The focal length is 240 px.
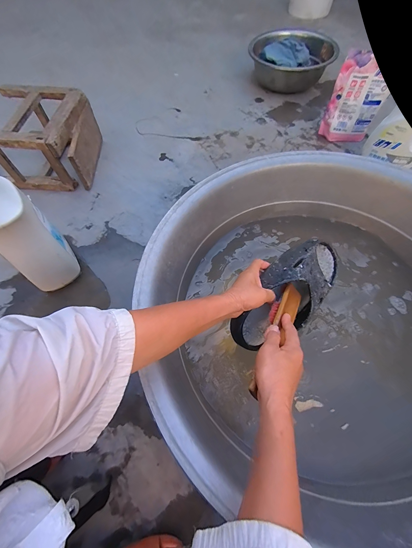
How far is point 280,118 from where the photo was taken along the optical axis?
3.422 feet

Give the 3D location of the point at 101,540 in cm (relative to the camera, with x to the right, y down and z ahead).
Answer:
(-19.5, 49.6, 45.2)

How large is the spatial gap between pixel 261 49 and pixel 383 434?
55.68 inches

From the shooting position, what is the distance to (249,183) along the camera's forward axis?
2.014 ft

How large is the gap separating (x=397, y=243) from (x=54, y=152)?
99.8 centimetres

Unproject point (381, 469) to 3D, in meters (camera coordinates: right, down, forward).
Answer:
(0.312, 0.348, 0.431)

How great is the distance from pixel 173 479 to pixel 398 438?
443 mm

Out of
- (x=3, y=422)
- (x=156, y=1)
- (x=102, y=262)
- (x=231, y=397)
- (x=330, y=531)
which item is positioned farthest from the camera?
(x=156, y=1)

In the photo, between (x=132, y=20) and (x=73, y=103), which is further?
(x=132, y=20)

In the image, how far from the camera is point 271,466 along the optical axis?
0.241m

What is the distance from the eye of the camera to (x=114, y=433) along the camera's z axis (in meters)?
0.531

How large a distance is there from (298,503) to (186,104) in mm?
1305

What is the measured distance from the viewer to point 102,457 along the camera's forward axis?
20.18 inches

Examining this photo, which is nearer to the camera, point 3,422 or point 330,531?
point 3,422

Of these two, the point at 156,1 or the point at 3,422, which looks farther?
the point at 156,1

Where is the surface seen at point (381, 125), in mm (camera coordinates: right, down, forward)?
(569, -485, 790)

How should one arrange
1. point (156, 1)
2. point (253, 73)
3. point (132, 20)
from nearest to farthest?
point (253, 73) → point (132, 20) → point (156, 1)

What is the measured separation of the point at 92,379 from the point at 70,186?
820mm

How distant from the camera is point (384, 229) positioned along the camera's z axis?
0.651 meters

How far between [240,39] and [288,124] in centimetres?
63.4

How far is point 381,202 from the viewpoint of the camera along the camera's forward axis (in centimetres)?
59.8

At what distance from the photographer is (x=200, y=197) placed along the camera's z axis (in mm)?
562

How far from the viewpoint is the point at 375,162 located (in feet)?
1.903
